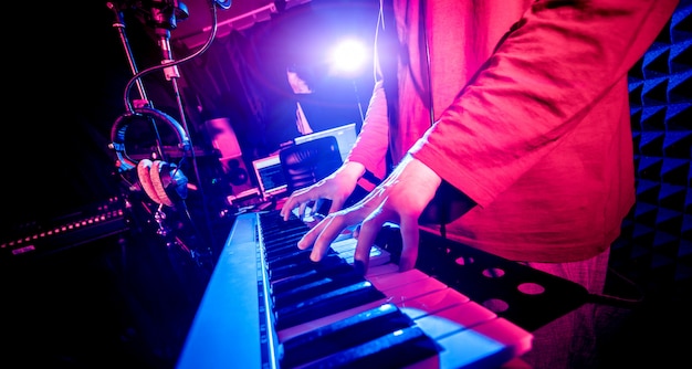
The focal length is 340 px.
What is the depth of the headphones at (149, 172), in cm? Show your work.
Opposite edges: (154, 108), (154, 202)
Physical size ~ 14.8 cm
Size in pixels = 202 - 108 = 94 px
Distance = focal length * physical size / size in pixels = 340 * 14.8 / 94 = 53.5 cm
